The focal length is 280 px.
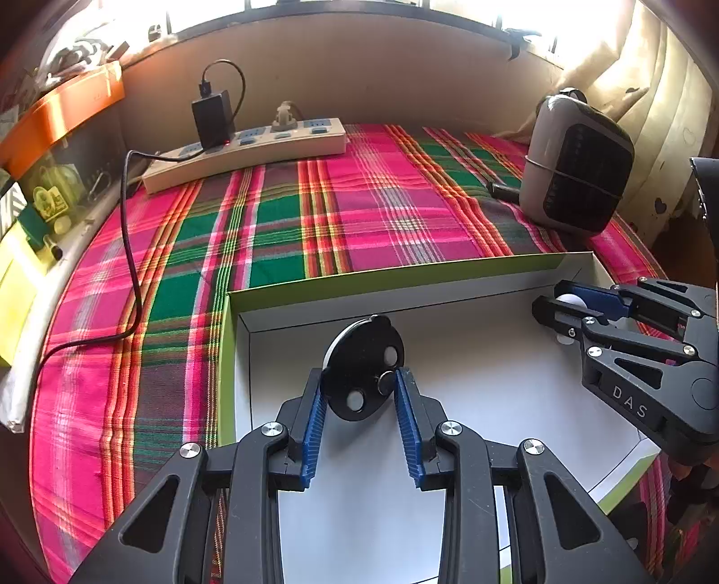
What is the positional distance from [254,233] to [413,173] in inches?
6.78

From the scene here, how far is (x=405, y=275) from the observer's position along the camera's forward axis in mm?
134

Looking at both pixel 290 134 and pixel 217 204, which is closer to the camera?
pixel 217 204

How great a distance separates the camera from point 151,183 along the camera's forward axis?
0.242 m

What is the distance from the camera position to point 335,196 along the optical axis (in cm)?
22.7

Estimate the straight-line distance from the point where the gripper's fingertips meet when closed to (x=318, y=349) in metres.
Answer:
0.027

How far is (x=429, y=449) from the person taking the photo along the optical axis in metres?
0.070

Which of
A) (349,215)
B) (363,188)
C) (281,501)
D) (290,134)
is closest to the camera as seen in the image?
(281,501)

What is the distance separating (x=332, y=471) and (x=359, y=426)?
0.081 ft

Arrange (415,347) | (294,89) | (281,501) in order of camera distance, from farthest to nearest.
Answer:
1. (294,89)
2. (415,347)
3. (281,501)

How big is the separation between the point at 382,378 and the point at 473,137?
44.3cm

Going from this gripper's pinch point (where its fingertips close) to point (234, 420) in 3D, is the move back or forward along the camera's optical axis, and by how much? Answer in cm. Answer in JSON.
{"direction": "back", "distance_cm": 3.3}

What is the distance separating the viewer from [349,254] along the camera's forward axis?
7.27 inches

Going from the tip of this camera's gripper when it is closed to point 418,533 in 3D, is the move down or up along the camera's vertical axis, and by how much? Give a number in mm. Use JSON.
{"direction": "down", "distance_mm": 65}

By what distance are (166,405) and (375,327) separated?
0.122 m

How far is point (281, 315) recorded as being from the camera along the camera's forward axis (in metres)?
0.139

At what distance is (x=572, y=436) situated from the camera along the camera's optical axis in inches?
4.37

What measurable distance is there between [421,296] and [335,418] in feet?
0.258

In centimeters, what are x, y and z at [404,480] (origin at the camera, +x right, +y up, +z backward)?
(2.0, -7.8, -10.5)

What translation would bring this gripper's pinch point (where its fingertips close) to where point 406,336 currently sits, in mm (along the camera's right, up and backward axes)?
(25, 18, -17)

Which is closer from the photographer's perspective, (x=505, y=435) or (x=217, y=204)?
(x=505, y=435)

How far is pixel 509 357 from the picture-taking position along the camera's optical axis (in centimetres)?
14.1

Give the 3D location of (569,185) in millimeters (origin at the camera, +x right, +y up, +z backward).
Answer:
(186, 106, -176)

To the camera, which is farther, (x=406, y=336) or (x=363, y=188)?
(x=363, y=188)

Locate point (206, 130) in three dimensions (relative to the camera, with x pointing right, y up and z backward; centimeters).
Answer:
(-17.6, 20.2, -23.5)

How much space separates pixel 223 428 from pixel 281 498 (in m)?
0.044

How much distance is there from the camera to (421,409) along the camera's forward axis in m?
0.087
